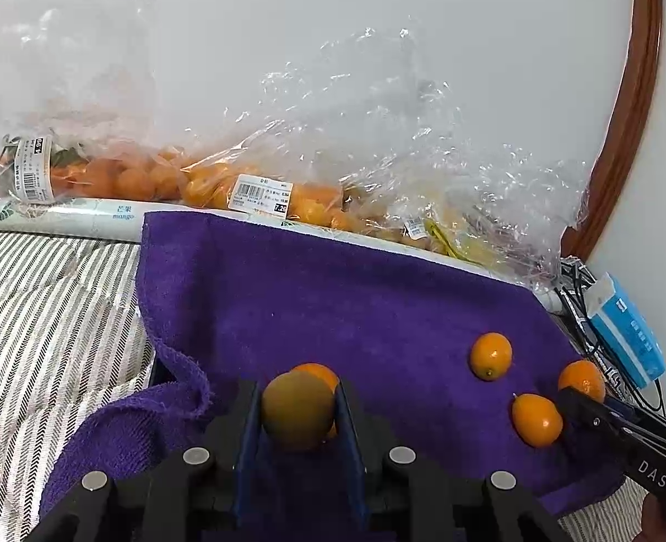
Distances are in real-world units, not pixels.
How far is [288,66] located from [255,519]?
1.142 feet

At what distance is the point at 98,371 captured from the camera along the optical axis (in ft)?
0.46

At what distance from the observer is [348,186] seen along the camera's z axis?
1.167 ft

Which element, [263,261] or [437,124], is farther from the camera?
[437,124]

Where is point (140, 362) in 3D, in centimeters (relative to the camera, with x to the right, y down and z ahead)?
(-10.2, 4.7, 15.4)

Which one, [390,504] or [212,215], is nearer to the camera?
[390,504]

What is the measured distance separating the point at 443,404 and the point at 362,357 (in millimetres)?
61

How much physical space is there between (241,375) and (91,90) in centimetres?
24.7

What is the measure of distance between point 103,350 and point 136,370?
0.080 ft

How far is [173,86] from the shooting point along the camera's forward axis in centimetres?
28.1

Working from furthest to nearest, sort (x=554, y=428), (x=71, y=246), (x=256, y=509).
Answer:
(x=71, y=246) → (x=554, y=428) → (x=256, y=509)

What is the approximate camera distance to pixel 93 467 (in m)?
0.07

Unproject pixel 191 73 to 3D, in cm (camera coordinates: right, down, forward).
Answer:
(-13.7, -20.7, 28.2)

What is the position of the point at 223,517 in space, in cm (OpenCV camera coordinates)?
(-2.3, 5.4, 5.7)

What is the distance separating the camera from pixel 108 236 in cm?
22.1

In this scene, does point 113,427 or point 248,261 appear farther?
point 248,261

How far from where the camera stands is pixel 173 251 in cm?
18.0

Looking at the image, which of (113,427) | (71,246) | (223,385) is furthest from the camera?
(71,246)

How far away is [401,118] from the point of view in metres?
0.35

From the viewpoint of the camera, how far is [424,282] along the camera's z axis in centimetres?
27.8

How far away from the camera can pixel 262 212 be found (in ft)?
0.96

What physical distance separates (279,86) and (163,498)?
13.19 inches

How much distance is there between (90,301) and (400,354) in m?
0.21
